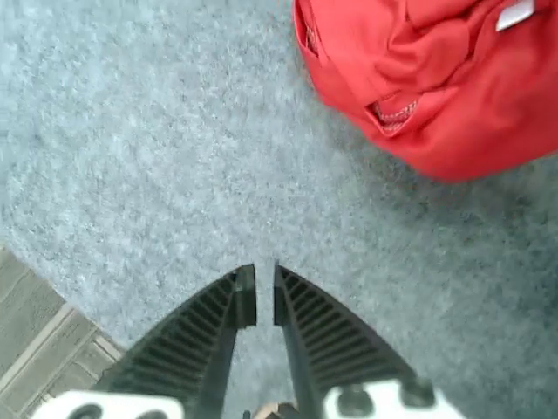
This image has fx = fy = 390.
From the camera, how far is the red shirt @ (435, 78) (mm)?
Looks like 197 mm.
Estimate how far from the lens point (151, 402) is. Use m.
Depth: 0.074 m.
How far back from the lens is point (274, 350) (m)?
I'd estimate 0.256 m.
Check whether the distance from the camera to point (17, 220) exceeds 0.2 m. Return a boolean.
True
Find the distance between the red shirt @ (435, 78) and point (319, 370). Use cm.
Estimated: 16.5 cm.
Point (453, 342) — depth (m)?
Close to 0.242 m.
